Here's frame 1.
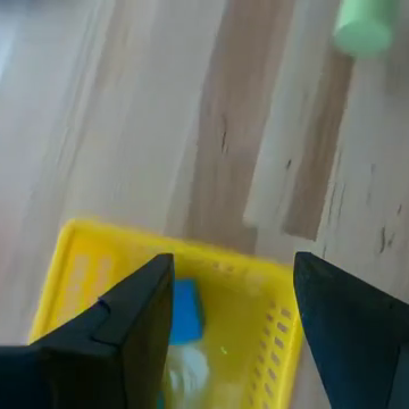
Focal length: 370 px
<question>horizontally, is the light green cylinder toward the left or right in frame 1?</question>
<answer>Right</answer>
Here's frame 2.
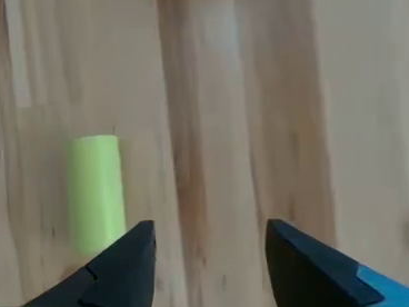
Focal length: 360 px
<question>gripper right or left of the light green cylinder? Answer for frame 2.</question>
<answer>Right</answer>
